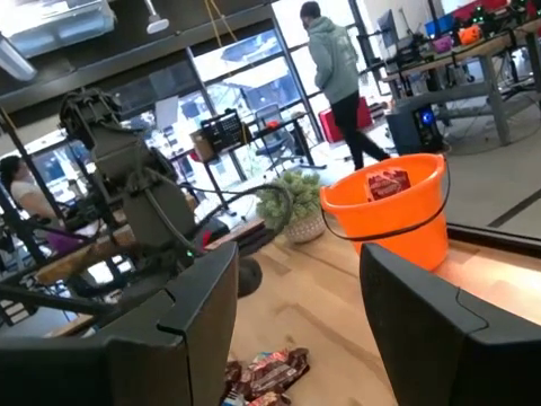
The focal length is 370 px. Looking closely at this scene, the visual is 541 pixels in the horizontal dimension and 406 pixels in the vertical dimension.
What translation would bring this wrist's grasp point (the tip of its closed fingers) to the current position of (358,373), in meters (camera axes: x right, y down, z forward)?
(0.080, 0.159, 0.270)

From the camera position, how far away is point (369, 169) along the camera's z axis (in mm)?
569

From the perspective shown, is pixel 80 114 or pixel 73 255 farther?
pixel 73 255

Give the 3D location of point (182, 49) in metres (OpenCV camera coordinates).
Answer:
(-1.086, -1.891, 4.485)

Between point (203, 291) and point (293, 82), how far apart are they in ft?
16.658

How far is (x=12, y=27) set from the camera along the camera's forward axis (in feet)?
11.909

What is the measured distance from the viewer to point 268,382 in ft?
1.288

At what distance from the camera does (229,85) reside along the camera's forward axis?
4.629 m

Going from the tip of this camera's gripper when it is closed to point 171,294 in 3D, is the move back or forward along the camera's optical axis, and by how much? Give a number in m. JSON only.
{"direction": "back", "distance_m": 0.036}

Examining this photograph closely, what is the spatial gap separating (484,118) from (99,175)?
4.456m

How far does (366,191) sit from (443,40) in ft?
11.508

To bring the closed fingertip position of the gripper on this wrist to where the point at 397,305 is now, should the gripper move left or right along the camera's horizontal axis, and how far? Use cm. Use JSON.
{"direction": "right", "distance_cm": 1.7}

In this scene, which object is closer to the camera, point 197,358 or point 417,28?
point 197,358

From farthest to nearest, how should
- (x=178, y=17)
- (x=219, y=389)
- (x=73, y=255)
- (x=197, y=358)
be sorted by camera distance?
(x=178, y=17) → (x=73, y=255) → (x=219, y=389) → (x=197, y=358)

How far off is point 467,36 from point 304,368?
12.017ft

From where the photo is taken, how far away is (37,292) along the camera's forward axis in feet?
2.310

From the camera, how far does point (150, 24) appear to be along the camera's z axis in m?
4.307

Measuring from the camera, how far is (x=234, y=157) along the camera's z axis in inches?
170.27

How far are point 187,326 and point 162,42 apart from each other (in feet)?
16.302

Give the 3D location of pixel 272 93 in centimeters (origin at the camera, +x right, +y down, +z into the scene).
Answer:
(2.2, -144.2, 480.1)

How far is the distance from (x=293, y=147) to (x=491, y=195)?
256.2cm

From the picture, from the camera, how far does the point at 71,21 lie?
399.3cm

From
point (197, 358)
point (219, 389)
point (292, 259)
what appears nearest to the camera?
point (197, 358)

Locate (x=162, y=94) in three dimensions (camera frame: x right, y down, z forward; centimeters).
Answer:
(-131.0, -132.6, 446.1)

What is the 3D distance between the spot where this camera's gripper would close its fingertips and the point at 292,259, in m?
0.591

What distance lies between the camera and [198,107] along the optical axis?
4559mm

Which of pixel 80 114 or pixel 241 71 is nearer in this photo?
pixel 80 114
